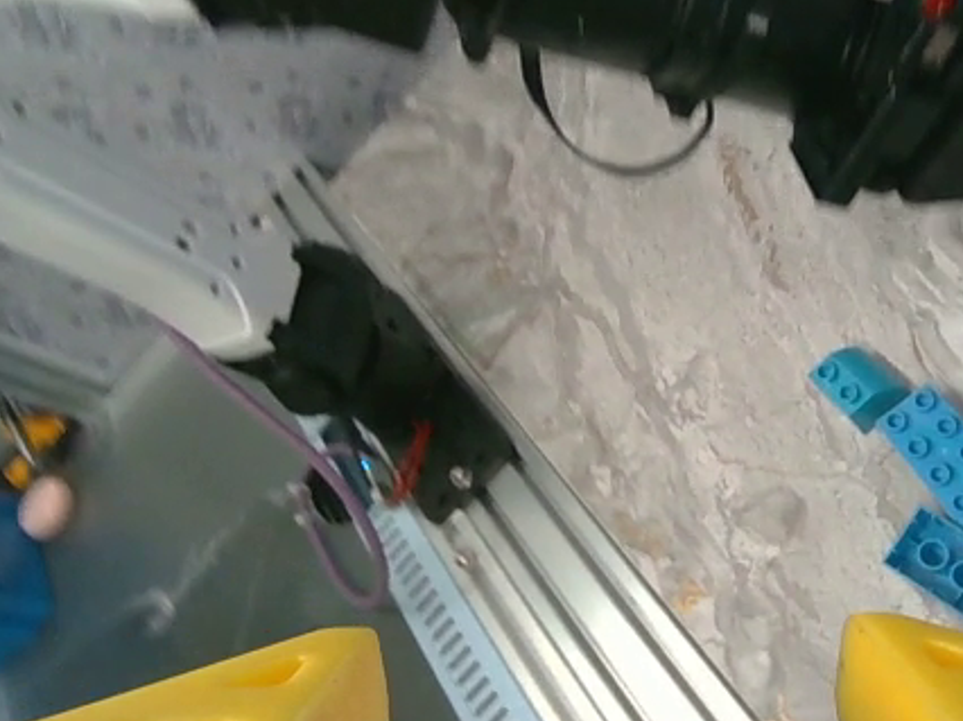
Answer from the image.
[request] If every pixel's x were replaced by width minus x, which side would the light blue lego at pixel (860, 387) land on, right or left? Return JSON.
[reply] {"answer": "left"}
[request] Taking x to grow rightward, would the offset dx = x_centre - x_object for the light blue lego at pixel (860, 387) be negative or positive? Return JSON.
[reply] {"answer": "negative"}
